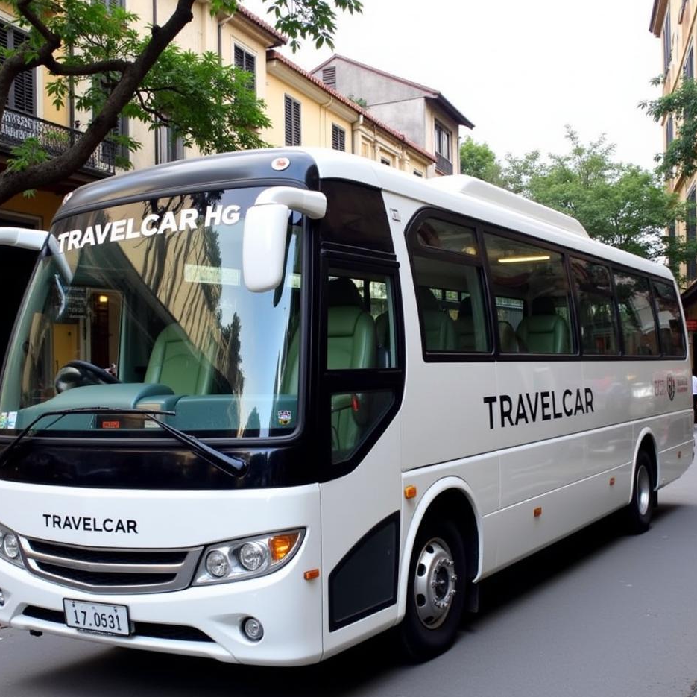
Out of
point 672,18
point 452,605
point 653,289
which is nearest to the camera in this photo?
point 452,605

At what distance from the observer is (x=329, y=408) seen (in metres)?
4.28

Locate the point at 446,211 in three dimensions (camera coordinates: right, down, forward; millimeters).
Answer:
(636, -894, 5697)

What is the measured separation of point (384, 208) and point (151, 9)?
17.3 meters

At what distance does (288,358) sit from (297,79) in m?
24.3

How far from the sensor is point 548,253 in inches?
289

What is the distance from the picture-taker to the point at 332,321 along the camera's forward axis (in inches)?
174

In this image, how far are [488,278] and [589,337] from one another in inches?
85.1

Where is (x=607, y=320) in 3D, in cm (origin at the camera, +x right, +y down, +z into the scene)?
(251, -27, 847)

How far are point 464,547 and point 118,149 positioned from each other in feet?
47.4

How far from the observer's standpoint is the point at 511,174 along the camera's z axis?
4242cm

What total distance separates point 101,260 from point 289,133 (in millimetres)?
22710

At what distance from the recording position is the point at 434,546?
5.27 metres

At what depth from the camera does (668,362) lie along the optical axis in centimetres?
1042

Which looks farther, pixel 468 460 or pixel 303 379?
pixel 468 460

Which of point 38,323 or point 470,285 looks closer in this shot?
point 38,323

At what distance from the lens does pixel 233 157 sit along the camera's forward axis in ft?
15.3

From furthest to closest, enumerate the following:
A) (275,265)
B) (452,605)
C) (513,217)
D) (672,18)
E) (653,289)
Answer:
(672,18)
(653,289)
(513,217)
(452,605)
(275,265)

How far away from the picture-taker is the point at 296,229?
4.32 meters

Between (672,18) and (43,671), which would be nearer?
(43,671)

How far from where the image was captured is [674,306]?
440 inches

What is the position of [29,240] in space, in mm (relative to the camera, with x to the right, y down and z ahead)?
(-1973, -668, 5383)

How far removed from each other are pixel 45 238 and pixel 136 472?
6.31ft
